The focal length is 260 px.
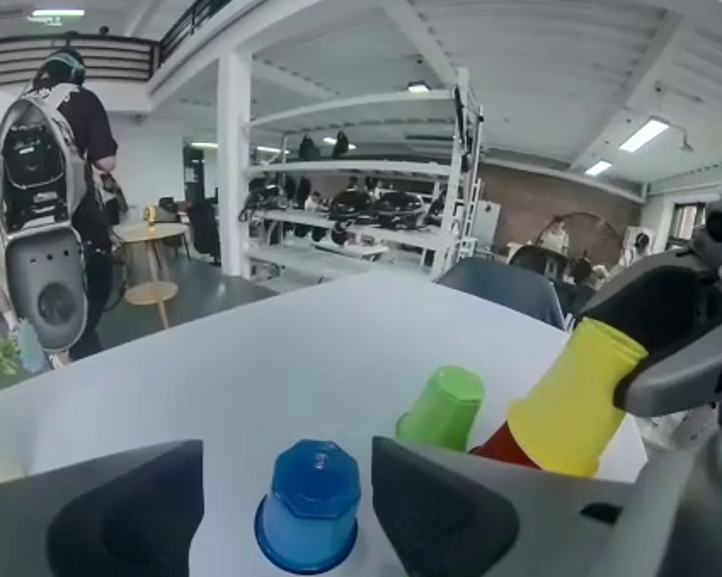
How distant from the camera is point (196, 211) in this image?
353.2 cm

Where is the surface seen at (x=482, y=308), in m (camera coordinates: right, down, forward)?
(0.312, 0.048, 0.662)

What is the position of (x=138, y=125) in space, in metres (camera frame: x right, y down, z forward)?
(-4.146, -3.482, 3.512)

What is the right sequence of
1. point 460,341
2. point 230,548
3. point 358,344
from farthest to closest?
point 460,341, point 358,344, point 230,548

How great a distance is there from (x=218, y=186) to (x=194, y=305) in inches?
54.51

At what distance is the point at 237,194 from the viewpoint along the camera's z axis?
2505 millimetres

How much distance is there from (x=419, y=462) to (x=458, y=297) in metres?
0.699

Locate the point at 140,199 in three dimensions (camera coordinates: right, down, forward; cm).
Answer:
(-437.2, -198.2, 397.4)

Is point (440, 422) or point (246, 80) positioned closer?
point (440, 422)

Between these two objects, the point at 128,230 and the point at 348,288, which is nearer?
the point at 348,288

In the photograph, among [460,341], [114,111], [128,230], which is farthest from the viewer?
[114,111]

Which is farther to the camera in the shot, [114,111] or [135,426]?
[114,111]

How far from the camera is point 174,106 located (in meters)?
3.390

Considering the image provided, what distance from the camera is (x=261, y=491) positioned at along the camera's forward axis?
0.522 ft

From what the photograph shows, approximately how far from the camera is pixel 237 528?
0.412ft

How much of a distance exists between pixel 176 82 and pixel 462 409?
4659mm

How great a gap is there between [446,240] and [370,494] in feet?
5.239

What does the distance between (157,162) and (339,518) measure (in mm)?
6426

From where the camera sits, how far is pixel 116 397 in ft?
0.619

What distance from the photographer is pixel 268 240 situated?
127.57 inches

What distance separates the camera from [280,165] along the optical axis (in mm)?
2117

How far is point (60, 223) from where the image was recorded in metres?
0.490

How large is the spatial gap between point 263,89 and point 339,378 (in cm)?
486.1
